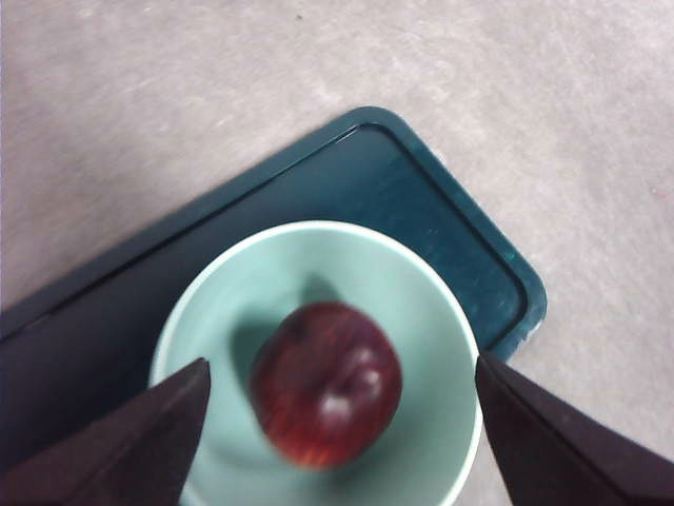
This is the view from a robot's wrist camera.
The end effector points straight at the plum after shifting 0.01 m left and 0.03 m down.
